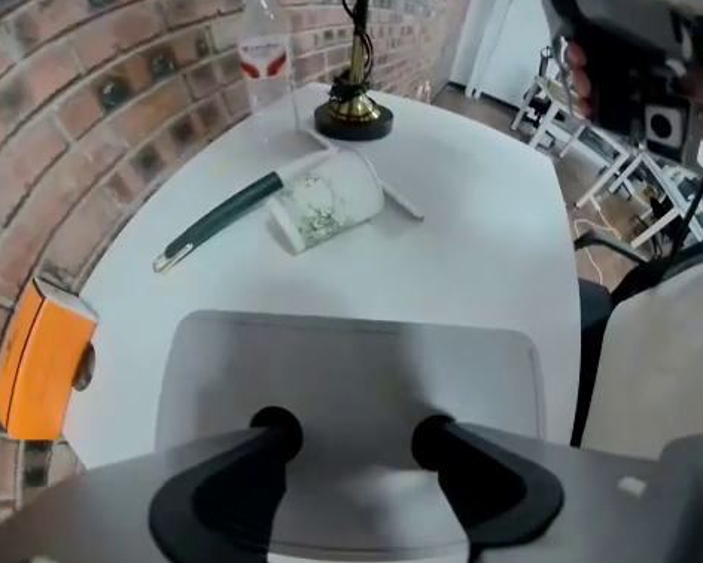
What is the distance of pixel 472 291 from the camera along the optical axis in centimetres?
20.3

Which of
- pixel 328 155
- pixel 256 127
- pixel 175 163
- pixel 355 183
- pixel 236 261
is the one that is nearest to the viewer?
pixel 355 183

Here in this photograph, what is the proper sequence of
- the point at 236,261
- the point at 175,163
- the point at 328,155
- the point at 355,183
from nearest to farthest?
the point at 355,183 → the point at 236,261 → the point at 328,155 → the point at 175,163

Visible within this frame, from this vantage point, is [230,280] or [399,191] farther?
[399,191]

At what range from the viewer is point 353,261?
215mm

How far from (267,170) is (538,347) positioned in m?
0.383

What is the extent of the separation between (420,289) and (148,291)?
11.22 inches

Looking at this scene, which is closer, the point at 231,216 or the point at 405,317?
the point at 405,317

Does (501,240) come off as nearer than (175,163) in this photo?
Yes

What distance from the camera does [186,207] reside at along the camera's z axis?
25.7 centimetres

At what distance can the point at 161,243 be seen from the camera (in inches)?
9.02

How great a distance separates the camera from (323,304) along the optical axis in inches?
7.57

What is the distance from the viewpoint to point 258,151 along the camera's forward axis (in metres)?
0.316

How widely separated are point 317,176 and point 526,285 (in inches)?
9.36

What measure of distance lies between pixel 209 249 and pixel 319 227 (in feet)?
0.426

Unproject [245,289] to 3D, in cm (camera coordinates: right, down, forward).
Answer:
(-9.9, 0.6, 19.8)

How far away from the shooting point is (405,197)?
0.264 meters

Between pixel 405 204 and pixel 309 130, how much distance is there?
0.231 meters

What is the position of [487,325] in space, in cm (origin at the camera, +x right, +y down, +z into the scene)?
(12.7, 3.8, 18.7)

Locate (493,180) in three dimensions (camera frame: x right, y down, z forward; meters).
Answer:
(0.210, -0.158, 0.297)

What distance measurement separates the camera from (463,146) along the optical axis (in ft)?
1.117

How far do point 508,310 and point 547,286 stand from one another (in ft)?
0.249

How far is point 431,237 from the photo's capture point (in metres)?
0.233
